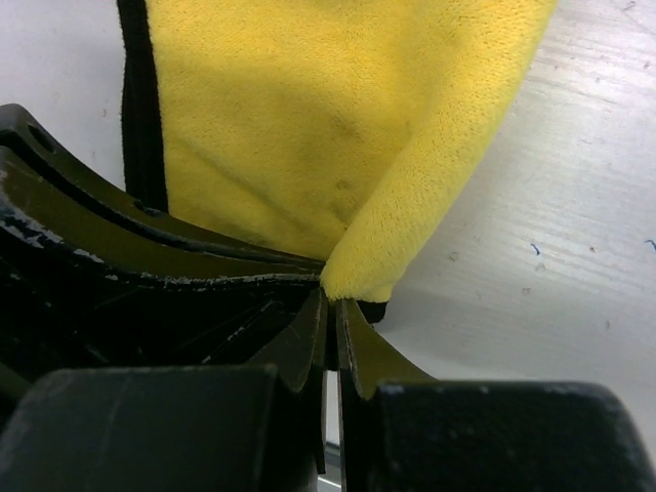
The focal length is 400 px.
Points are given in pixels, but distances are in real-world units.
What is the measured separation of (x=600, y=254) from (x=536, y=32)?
0.087 metres

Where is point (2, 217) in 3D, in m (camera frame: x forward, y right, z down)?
(0.072, -0.061, -0.006)

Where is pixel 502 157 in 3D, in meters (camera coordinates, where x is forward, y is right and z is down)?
(0.146, 0.061, -0.035)

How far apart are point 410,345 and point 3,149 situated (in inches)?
6.03

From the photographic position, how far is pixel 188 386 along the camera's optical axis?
33 millimetres

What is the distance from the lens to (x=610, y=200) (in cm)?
14.2

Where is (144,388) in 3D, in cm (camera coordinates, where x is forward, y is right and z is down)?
(3.3, -1.6, 1.1)

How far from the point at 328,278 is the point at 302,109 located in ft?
0.203

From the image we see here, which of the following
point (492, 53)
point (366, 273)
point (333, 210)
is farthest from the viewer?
point (333, 210)

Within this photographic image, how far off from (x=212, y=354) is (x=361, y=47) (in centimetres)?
11.3

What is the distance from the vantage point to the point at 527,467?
2.9 centimetres

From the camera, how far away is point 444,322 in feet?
0.561

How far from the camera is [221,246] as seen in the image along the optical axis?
13.2 centimetres

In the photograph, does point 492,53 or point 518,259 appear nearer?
point 492,53

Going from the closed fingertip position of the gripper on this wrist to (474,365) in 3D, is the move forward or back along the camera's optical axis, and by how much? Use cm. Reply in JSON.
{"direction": "forward", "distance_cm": 2.5}

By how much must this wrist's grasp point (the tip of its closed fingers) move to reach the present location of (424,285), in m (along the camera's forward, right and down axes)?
(0.019, 0.038, -0.004)

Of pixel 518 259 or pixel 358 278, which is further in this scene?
pixel 518 259

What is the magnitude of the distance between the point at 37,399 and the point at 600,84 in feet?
0.538

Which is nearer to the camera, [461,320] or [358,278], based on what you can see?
[358,278]

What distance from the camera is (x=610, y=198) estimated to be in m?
0.141

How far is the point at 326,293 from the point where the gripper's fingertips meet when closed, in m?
0.010

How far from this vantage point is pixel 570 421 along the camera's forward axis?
0.031 meters

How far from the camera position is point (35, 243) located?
3.03 inches

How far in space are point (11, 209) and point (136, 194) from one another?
0.107 metres

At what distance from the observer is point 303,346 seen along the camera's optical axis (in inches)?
3.61

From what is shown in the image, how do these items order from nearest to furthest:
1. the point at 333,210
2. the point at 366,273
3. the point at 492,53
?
1. the point at 492,53
2. the point at 366,273
3. the point at 333,210

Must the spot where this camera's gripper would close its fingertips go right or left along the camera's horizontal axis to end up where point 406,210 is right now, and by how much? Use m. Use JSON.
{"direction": "right", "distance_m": 0.022}
